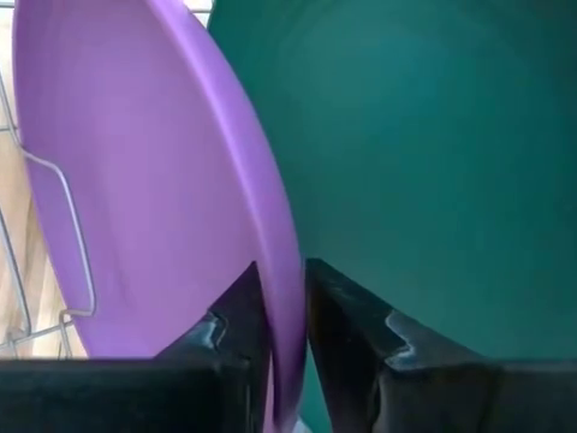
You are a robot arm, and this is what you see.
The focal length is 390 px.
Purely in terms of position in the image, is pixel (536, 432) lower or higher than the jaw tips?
Lower
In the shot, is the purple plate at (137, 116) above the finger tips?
Yes
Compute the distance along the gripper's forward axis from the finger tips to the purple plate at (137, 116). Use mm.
Approx. 53 mm
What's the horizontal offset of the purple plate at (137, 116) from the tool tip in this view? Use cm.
5.1 cm left
